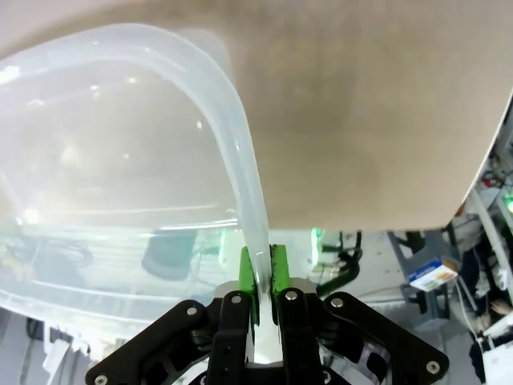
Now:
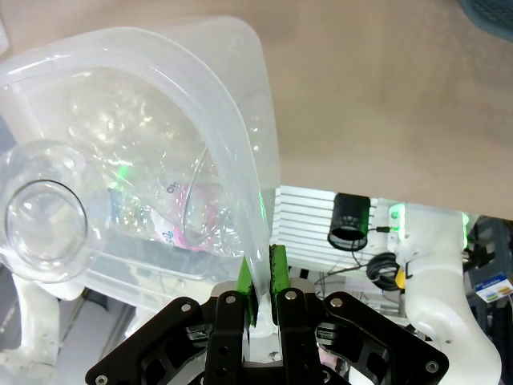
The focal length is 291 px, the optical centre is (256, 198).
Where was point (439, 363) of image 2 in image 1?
on the gripper
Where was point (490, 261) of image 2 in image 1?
[421, 247]
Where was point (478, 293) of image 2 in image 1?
[412, 283]
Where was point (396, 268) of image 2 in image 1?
hidden
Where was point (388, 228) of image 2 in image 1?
[214, 250]
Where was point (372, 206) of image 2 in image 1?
hidden
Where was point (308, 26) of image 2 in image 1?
out of view
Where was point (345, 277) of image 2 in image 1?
hidden
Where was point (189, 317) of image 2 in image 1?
on the gripper
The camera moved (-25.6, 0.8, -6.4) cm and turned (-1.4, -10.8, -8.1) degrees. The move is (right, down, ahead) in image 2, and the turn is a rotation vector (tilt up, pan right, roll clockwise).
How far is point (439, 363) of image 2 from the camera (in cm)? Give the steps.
In image 1: it moves with the camera, so can't triangulate
Estimated depth: about 6.7 cm
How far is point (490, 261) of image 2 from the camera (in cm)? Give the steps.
In image 1: (421, 247)
Lens distortion: too large to triangulate
Estimated depth: about 118.6 cm
